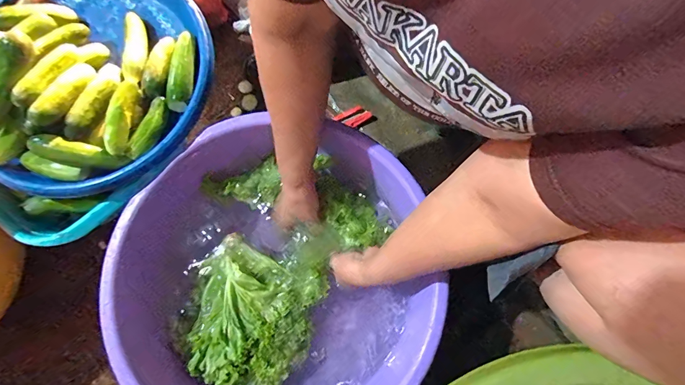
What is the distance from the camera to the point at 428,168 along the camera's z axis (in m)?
0.645

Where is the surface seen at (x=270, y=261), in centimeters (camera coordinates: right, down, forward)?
(-10.9, 10.3, 53.6)

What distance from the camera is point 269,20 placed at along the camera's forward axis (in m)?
0.332

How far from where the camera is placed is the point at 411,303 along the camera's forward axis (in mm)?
511

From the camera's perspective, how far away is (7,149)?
0.478 metres

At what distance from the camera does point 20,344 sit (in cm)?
58.2

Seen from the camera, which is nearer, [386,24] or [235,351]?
[386,24]

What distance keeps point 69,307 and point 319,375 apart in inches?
17.55

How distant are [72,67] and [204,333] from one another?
414 millimetres

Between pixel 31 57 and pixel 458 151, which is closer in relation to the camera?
pixel 31 57

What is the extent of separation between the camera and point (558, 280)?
292 millimetres

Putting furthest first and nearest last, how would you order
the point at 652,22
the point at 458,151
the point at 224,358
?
the point at 458,151 > the point at 224,358 > the point at 652,22

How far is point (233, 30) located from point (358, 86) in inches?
11.54

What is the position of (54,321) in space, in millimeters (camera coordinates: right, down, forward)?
(-486, 218, 599)

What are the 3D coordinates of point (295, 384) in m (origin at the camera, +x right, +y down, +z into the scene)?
(-0.071, 0.286, 0.531)

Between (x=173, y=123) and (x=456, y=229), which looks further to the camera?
(x=173, y=123)

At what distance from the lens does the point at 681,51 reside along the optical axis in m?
0.130

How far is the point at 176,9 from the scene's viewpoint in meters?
0.547

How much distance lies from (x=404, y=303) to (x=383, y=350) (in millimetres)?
74

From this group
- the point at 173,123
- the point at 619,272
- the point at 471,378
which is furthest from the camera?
the point at 173,123

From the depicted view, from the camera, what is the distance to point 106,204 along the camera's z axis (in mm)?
515

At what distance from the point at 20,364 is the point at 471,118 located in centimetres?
77.3

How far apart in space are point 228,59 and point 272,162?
1.048 ft
